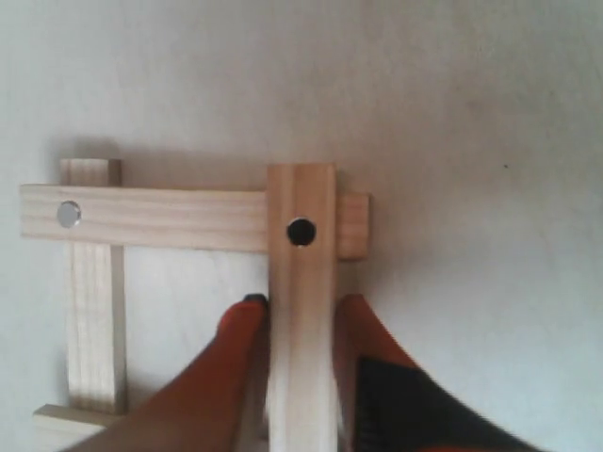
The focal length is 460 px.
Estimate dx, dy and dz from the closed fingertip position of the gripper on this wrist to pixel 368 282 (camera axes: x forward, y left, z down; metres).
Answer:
(0.011, -0.018, -0.010)

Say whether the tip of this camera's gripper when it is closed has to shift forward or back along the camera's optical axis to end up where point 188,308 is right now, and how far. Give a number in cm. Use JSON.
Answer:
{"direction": "forward", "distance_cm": 2.7}

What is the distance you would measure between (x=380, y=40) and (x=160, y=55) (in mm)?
69

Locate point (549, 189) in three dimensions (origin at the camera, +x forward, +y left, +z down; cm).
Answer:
(11.5, -6.1, -0.4)

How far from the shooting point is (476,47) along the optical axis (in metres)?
0.117

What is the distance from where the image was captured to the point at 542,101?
0.373 feet

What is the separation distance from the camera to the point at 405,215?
0.413ft

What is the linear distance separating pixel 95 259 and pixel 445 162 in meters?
0.107

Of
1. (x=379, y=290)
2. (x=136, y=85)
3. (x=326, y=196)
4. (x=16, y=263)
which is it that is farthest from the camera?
(x=16, y=263)

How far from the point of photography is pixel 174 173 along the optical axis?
14.7 centimetres

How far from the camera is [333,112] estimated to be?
13.0 centimetres

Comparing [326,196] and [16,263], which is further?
[16,263]

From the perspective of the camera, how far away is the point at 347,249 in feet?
0.366

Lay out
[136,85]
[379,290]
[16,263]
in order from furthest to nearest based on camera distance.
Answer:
[16,263], [136,85], [379,290]

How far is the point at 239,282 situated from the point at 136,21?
8.9 cm

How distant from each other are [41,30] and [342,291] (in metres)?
0.135

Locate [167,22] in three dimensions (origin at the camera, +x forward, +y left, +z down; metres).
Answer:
(0.145, 0.041, -0.057)

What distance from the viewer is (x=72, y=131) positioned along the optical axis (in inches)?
6.29

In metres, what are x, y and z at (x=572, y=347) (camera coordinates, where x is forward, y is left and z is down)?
(0.116, -0.067, 0.035)

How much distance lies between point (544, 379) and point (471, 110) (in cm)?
7.0

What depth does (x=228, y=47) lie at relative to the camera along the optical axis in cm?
13.9

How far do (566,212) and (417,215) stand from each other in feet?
0.115

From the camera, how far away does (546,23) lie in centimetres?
11.2

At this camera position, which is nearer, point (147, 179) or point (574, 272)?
point (574, 272)

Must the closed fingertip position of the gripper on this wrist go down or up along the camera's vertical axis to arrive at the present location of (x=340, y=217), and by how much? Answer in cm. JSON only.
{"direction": "up", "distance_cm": 2.9}

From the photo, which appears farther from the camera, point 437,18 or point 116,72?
point 116,72

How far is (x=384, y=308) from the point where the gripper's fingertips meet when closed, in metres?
0.025
